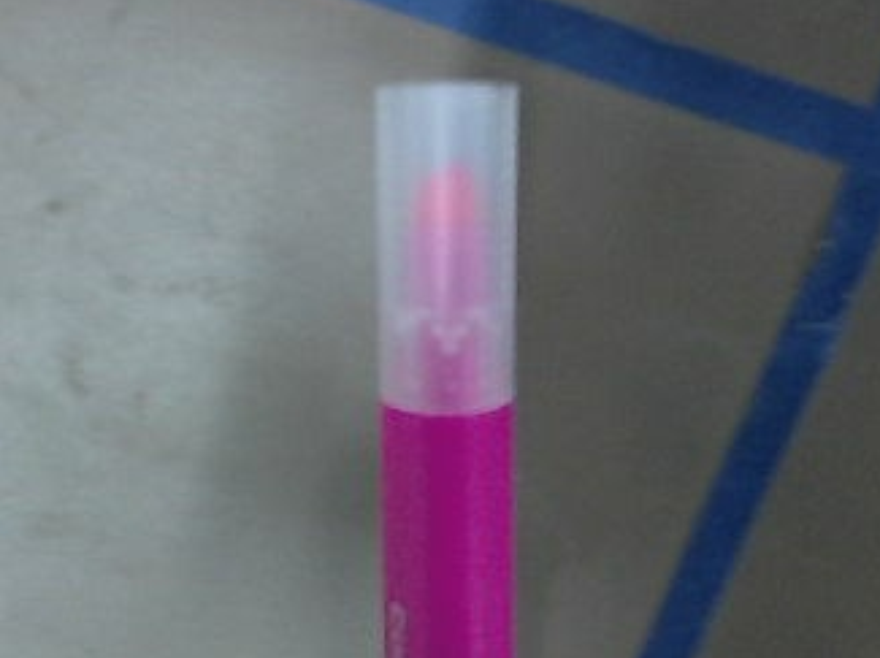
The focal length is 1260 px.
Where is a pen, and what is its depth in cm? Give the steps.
Pixel: (442, 134)
Edge pixels: (385, 546), (513, 546)
Apparent span = 513 - 385 = 128 px
Actual span ≈ 1.5 cm
Distance = focal length × actual span / apparent span = 1260 × 1.5 / 128 = 14.8 cm
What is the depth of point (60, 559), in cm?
23.0
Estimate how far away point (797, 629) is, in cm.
23.3
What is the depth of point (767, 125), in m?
0.215
